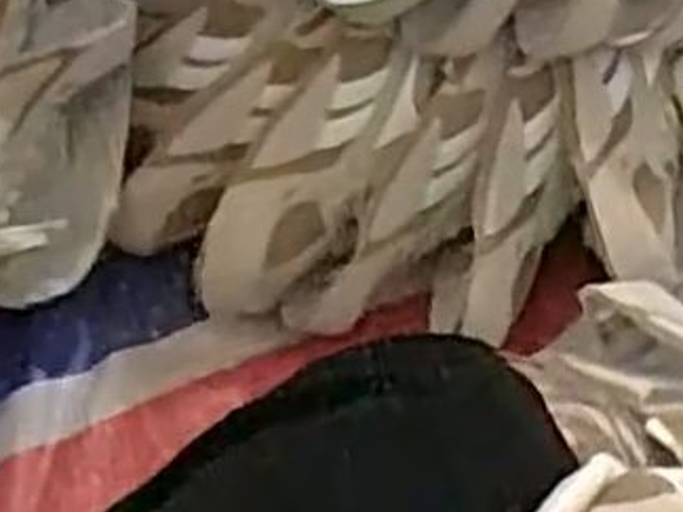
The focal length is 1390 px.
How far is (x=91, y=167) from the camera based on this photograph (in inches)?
32.19

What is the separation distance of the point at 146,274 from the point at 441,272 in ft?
0.583

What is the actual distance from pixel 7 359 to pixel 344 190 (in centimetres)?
22.1

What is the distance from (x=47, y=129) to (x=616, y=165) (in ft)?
1.079

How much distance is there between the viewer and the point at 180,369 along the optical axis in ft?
2.793

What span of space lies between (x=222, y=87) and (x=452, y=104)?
0.455 ft

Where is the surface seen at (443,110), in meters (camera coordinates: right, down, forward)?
(0.060, -0.086, 0.817)

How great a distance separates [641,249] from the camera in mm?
816

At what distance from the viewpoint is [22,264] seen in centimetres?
83.1

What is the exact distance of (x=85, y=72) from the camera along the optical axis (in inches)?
31.12

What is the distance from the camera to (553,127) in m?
0.808

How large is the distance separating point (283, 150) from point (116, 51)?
11.3 centimetres

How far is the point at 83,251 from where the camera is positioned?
0.837 metres

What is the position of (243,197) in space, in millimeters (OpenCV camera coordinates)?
(-58, -35, 828)

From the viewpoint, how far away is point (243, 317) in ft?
2.800

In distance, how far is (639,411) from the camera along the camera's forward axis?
0.540 m

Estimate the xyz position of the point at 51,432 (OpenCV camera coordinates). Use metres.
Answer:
(-0.170, 0.104, 0.843)

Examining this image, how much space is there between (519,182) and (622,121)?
7.3cm
